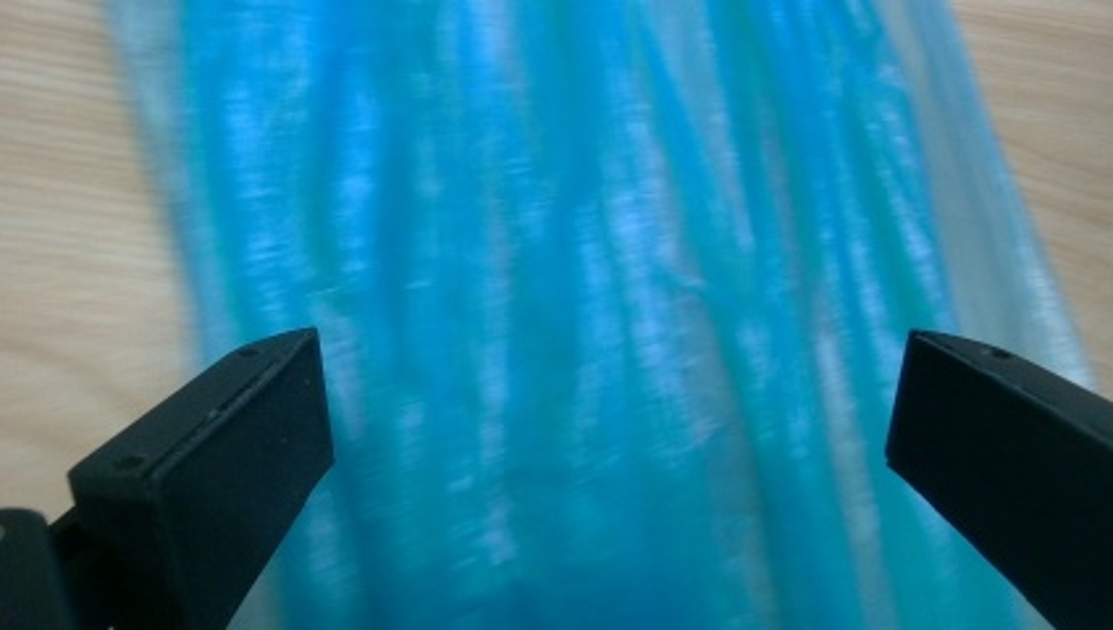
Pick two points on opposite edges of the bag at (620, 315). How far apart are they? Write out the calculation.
Physical size ~ 21.3 cm
Opposite edges: (192, 315), (1067, 315)
Apparent size = 1067 - 192 = 875 px
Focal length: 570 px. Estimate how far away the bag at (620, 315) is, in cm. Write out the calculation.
Distance from the camera = focal length * physical size / apparent size = 570 * 21.3 / 875 = 13.9 cm
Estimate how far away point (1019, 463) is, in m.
0.070
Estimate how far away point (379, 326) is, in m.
0.119
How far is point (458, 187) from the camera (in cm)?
13.4
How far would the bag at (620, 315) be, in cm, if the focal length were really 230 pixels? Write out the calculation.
Distance from the camera = focal length * physical size / apparent size = 230 * 21.3 / 875 = 5.6 cm
